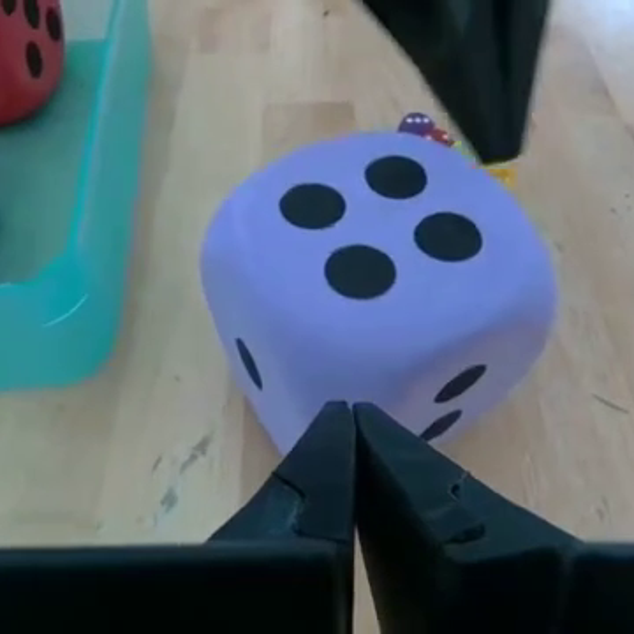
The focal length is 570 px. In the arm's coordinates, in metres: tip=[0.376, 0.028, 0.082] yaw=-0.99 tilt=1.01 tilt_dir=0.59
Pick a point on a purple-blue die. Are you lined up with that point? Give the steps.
Purple-blue die: at (381, 273)
Going straight down, the gripper lands at: (333, 552)
Error right in the picture ≈ 0.010 m
Error up in the picture ≈ 0.040 m
Picture right, in the arm's axes = (cos(yaw), sin(yaw)) = (cos(-0.99), sin(-0.99)) = (0.549, -0.836)
Picture up, in the arm's axes = (-sin(yaw), cos(yaw)) = (0.836, 0.549)
Move = error right · picture right + error up · picture up = 0.010 · (0.549, -0.836) + 0.040 · (0.836, 0.549) = (0.039, 0.014) m
Target = tip + move = (0.376, 0.028) + (0.039, 0.014) = (0.415, 0.042) m
Length of the move = √(0.039² + 0.014²) = 0.041 m
Lined up (within 0.02 m)? 0.041 ≥ 0.02, so no
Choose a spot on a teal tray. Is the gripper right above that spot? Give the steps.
Teal tray: at (13, 331)
Going straight down, the gripper lands at: (333, 552)
Error right in the picture ≈ -0.101 m
Error up in the picture ≈ 0.056 m
Picture right, in the arm's axes = (cos(yaw), sin(yaw)) = (cos(-0.99), sin(-0.99)) = (0.549, -0.836)
Picture up, in the arm's axes = (-sin(yaw), cos(yaw)) = (0.836, 0.549)
Move = error right · picture right + error up · picture up = -0.101 · (0.549, -0.836) + 0.056 · (0.836, 0.549) = (-0.009, 0.115) m
Target = tip + move = (0.376, 0.028) + (-0.009, 0.115) = (0.367, 0.143) m
Length of the move = √((-0.009)² + 0.115²) = 0.115 m
Lined up (within 0.02 m)? 0.115 ≥ 0.02, so no
